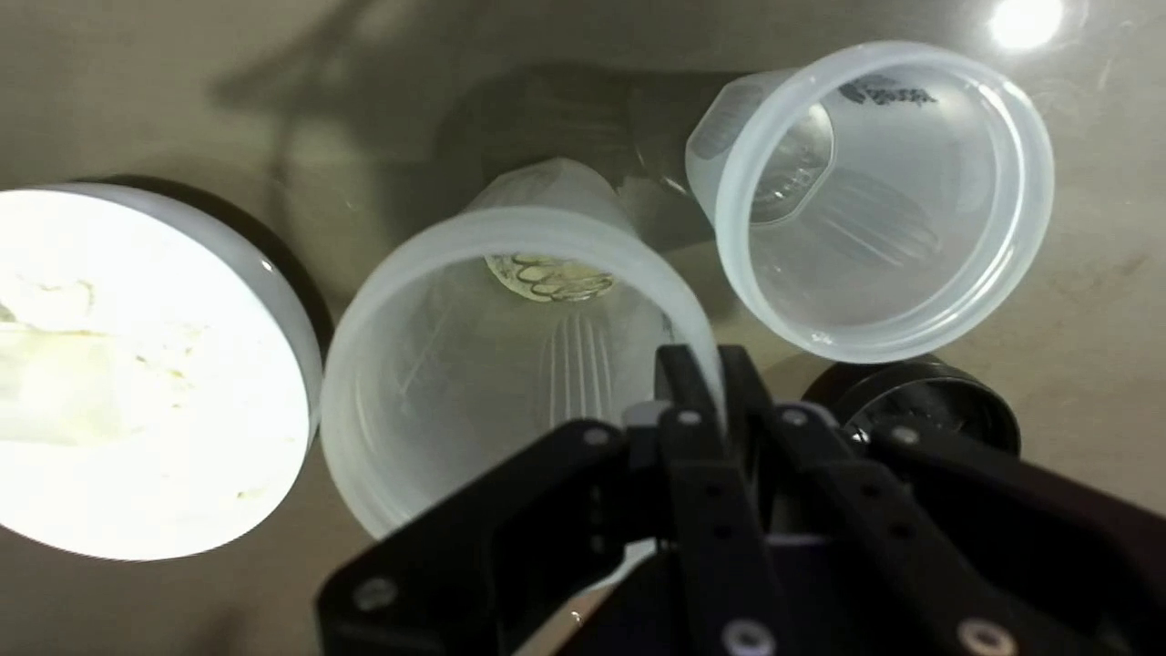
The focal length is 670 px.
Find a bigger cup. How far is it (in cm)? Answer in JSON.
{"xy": [868, 158], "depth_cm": 27.9}
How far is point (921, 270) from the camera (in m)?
0.222
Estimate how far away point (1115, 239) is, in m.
0.331
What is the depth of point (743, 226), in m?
0.185
